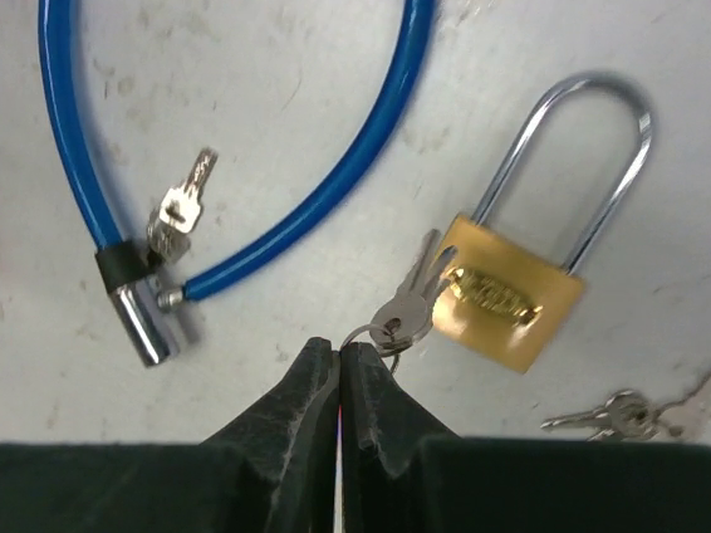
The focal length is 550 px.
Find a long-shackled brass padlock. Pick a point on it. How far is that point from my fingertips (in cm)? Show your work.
Where the fingertips would meet: pixel (339, 351), depth ≈ 14.9 cm
Long-shackled brass padlock: pixel (504, 304), depth ≈ 21.7 cm
Ahead = object depth − fingertip depth = 21.7 − 14.9 = 6.8 cm
Right of the fingertips ≈ 6.4 cm
Down from the fingertips ≈ -1.0 cm
Total distance = √(ahead² + right² + down²) = √(6.8² + 6.4² + (-1.0)²) = 9.4 cm
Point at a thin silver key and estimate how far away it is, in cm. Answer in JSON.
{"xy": [685, 414], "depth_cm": 22.0}
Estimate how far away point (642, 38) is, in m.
0.195
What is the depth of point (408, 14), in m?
0.205
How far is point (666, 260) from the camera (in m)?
0.211
